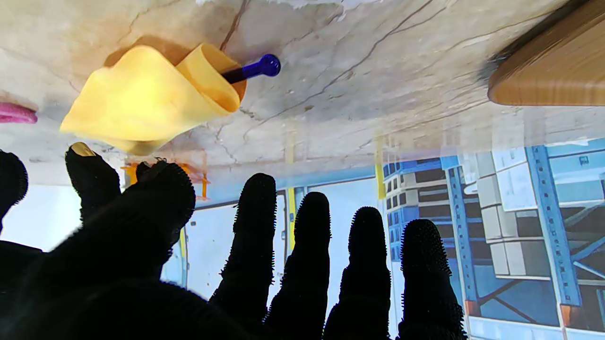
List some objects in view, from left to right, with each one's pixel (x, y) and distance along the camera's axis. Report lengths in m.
dark blue stick: [269, 65]; 0.126 m
blue metal shelving rack: [462, 237]; 0.382 m
wooden board: [565, 65]; 0.133 m
blue metal shelving rack: [568, 296]; 0.303 m

